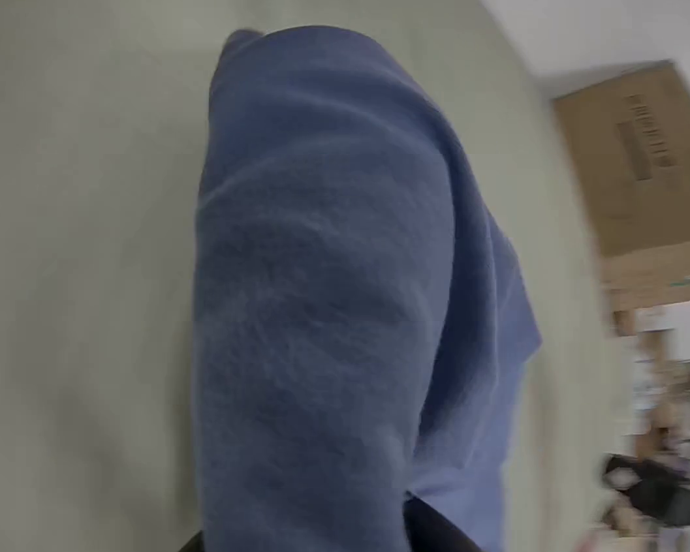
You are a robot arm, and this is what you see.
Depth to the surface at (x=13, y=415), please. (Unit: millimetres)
Around 65 millimetres.

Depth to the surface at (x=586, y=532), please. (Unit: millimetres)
Around 428 millimetres.

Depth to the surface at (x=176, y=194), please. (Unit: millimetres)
Around 114 millimetres.

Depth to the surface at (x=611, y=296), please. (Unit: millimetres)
Around 1040 millimetres.

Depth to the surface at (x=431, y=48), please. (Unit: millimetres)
Around 322 millimetres.

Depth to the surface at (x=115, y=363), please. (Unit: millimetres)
Around 89 millimetres.

